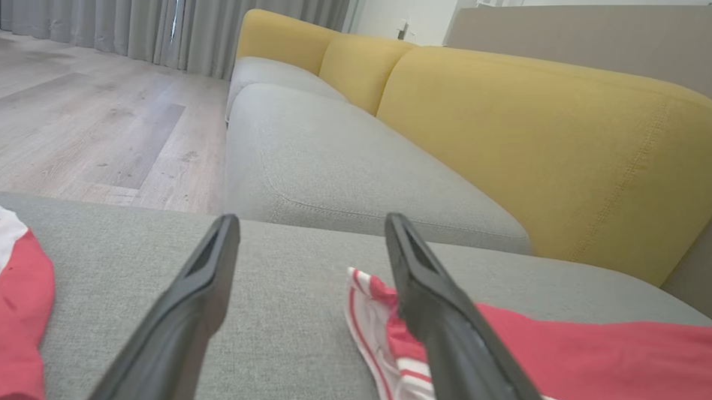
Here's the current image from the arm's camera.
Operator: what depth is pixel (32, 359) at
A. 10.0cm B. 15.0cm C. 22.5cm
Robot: B
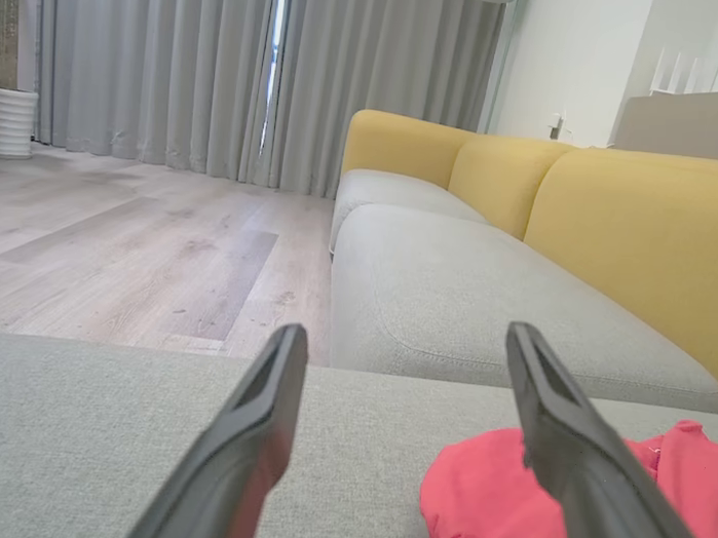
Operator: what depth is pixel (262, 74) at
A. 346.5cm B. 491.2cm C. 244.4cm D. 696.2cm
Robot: A
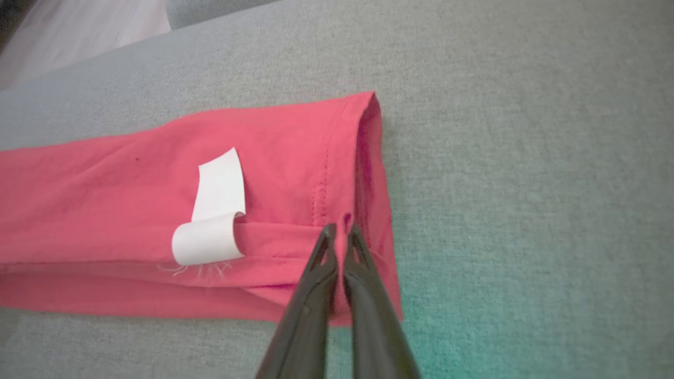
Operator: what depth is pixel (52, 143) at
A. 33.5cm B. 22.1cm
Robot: B
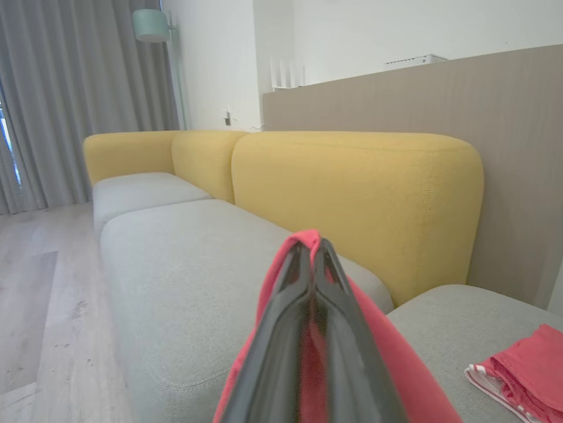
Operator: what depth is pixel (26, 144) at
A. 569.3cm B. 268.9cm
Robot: B
